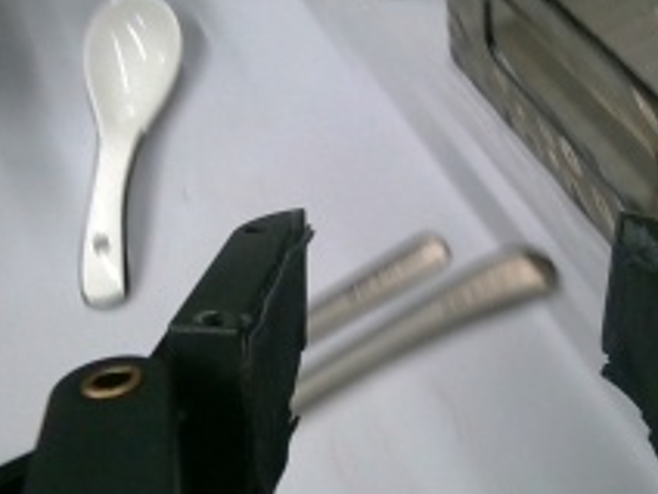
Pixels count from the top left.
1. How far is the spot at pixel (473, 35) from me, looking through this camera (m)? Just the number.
0.234
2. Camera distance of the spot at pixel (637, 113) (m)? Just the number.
0.160
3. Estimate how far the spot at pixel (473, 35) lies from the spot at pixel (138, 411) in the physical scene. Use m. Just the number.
0.203
